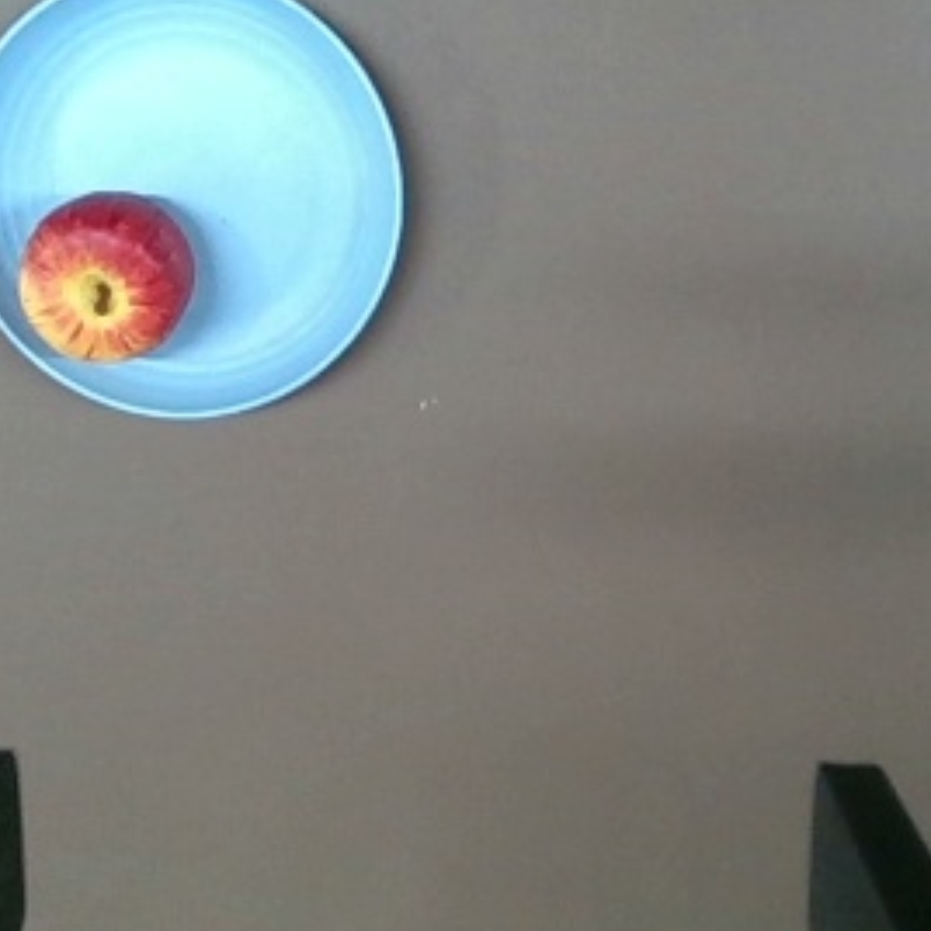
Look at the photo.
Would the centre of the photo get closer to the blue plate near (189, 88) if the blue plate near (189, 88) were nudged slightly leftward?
no
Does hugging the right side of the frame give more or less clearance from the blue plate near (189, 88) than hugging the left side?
more
